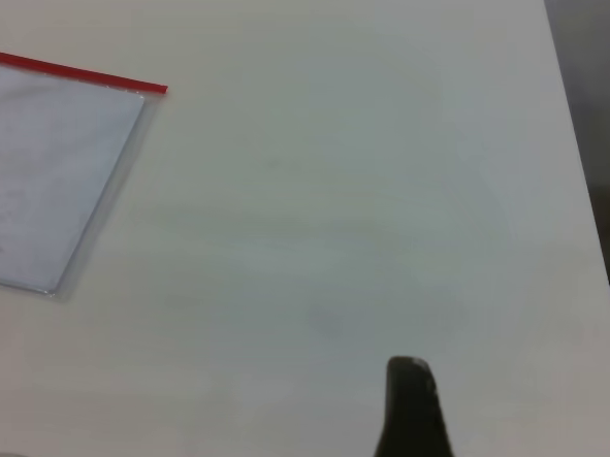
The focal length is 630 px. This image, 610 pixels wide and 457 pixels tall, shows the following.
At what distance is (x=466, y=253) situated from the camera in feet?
1.760

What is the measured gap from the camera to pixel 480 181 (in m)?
0.575

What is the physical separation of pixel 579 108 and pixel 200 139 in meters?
0.713

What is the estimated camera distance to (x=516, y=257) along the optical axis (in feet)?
1.762

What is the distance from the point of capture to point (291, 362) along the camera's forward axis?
0.479 m

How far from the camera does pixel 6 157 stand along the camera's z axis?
554 millimetres

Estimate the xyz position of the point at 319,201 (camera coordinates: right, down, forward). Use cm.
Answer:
(1.3, -2.4, 55.3)

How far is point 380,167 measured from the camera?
1.890 ft

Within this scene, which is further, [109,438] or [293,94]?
[293,94]

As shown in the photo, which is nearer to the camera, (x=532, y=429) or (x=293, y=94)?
(x=532, y=429)

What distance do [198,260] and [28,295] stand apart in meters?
0.133

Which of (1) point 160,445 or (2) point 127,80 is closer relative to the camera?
(1) point 160,445

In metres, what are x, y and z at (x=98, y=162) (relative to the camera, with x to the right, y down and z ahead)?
(-0.182, -0.058, 0.557)

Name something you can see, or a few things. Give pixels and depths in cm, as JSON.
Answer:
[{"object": "bag", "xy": [40, 173], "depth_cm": 54.7}]

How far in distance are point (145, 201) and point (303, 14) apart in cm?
28.1

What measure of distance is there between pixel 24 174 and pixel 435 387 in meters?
0.385

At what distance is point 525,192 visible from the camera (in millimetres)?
572

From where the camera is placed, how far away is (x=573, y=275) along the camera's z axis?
531mm
